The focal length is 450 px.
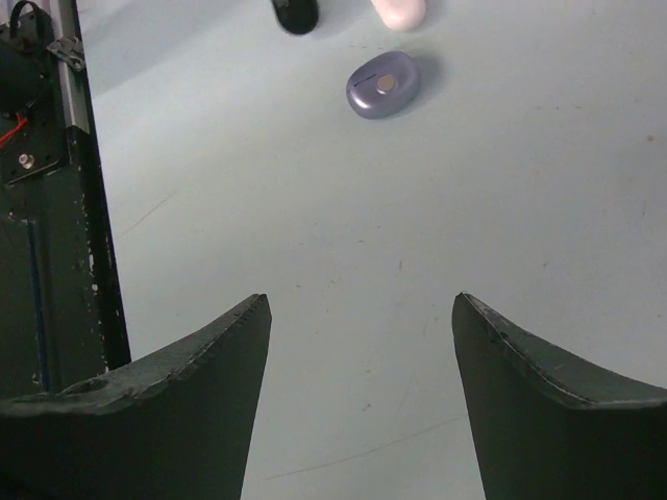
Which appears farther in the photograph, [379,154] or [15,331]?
[15,331]

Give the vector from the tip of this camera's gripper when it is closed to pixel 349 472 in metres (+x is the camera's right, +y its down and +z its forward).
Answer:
(0.003, 0.143, 0.173)

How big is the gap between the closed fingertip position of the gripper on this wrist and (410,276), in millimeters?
202

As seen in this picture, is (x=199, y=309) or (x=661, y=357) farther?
(x=199, y=309)

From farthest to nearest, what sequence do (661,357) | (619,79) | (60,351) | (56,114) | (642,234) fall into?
(56,114) → (60,351) → (619,79) → (642,234) → (661,357)

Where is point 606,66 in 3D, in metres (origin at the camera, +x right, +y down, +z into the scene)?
(0.219, -0.148, 0.345)

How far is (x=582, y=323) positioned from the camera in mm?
306

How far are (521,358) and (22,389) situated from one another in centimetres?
45.1

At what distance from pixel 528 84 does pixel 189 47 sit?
32.6cm

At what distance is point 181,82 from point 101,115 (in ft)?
0.297

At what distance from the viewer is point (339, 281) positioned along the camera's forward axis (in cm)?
35.8

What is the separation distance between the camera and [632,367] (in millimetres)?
291

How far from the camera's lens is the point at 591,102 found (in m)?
0.341

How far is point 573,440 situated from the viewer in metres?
0.063

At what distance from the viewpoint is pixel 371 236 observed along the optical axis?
1.183 feet

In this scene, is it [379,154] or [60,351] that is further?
[60,351]

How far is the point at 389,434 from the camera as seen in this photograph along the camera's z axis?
32.2cm

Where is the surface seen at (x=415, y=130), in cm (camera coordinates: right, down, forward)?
(6.9, -10.0, 37.2)

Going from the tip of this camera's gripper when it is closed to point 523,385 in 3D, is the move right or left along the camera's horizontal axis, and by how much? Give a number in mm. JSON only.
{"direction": "right", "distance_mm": 27}

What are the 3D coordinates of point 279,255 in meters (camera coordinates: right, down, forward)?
(-0.044, 0.005, 0.377)

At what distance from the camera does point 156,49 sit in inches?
18.33

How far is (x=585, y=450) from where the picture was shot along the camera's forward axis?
0.060 meters

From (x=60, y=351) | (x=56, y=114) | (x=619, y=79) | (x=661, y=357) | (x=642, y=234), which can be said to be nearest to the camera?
(x=661, y=357)

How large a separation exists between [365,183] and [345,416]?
18.4 centimetres

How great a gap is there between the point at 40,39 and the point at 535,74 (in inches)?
19.89

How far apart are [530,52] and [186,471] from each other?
39.9 centimetres

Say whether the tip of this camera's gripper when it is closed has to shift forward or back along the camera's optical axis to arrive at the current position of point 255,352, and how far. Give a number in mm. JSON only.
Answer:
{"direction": "back", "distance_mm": 18}
